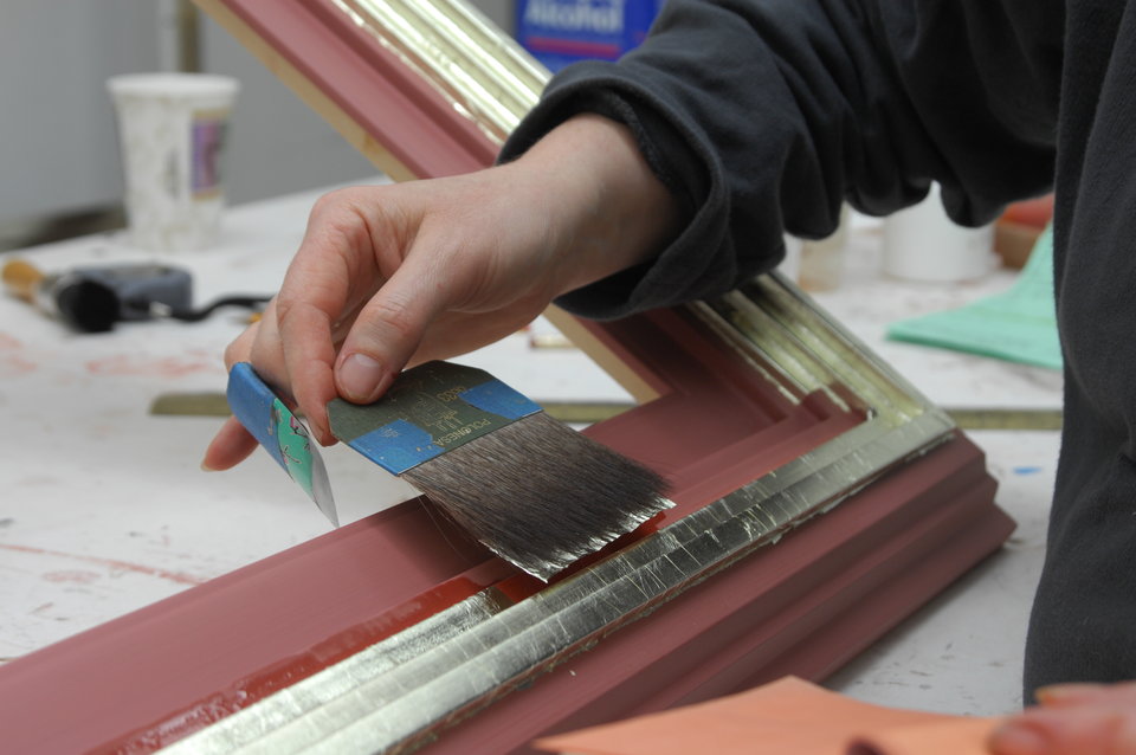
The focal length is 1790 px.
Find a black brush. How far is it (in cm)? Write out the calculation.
Pixel: (501, 466)
Endpoints: (335, 400), (636, 526)
Size in the image = sqrt((636 - 335)^2 + (526 - 400)^2) = 326 px
True size: about 10.5 cm
Distance = focal length * true size / size in the image = 1790 * 10.5 / 326 = 57.7 cm
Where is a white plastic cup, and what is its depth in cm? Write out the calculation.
Pixel: (173, 156)
Endpoints: (173, 73), (175, 249)
Size in the image = sqrt((175 - 173)^2 + (249 - 73)^2) = 176 px
True size: about 12.0 cm
Distance = focal length * true size / size in the image = 1790 * 12.0 / 176 = 122.0 cm
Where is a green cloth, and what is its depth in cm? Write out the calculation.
Pixel: (1000, 318)
Endpoints: (890, 339), (1052, 302)
Size in the image = sqrt((1052 - 890)^2 + (339 - 302)^2) = 166 px
True size: about 10.1 cm
Distance = focal length * true size / size in the image = 1790 * 10.1 / 166 = 108.9 cm
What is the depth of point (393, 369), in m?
0.592
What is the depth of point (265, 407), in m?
0.604
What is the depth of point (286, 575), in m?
0.555
